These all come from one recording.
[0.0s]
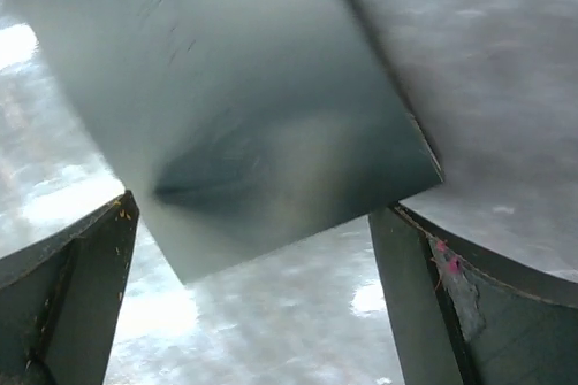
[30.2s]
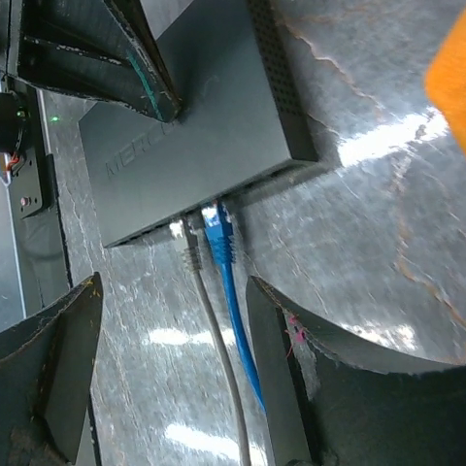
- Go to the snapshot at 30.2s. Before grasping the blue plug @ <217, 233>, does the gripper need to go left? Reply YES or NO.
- NO
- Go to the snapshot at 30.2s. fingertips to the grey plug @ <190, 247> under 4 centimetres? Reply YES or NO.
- NO
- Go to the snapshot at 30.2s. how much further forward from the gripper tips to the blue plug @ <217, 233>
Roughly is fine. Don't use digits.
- five centimetres
